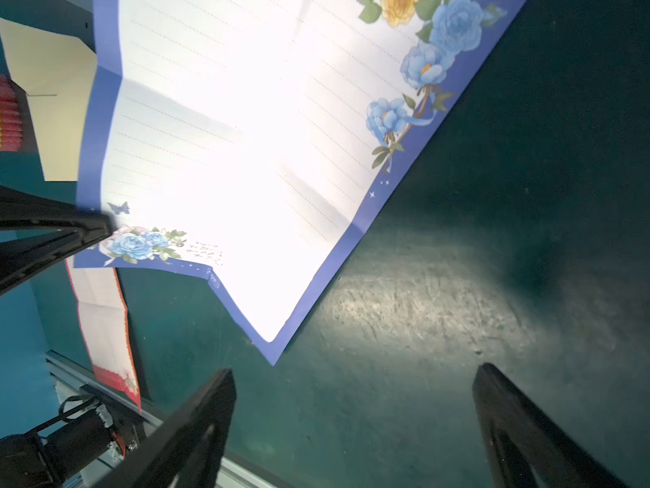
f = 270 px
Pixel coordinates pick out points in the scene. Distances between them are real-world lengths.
How far is point column 402, row 114 to point column 412, row 92?
Answer: 1.0 cm
Compute the norm of the vector from point column 510, row 286 to point column 273, row 91.
A: 16.0 cm
B: 11.2 cm
Answer: A
Give the depth of point column 510, row 286 relative to the camera.
A: 12.0 cm
B: 25.3 cm
C: 53.4 cm
Answer: A
In this image, which is closer: point column 53, row 33 or point column 403, row 340?
A: point column 53, row 33
B: point column 403, row 340
Answer: B
When you look at this picture and think about how far things are from the camera, which would you say is nearer, point column 273, row 91 or point column 516, row 369?
A: point column 516, row 369
B: point column 273, row 91
Answer: A
how far away is point column 516, row 369 from point column 403, row 340
A: 7.9 cm
B: 5.5 cm
Answer: B
What depth does the camera see point column 412, row 92 at?
A: 6.0 cm
B: 12.4 cm
C: 25.6 cm
Answer: B
Range to point column 402, row 114?
A: 26.2 cm
B: 12.9 cm
Answer: B
